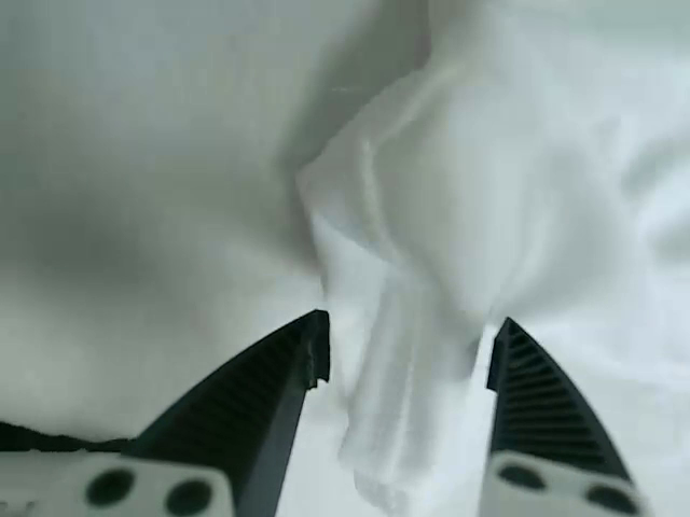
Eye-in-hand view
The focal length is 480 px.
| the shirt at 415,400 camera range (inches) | 5.7 |
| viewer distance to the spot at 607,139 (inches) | 5.0 |
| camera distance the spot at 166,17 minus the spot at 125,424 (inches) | -1.7 |
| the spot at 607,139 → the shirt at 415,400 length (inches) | 3.5 |
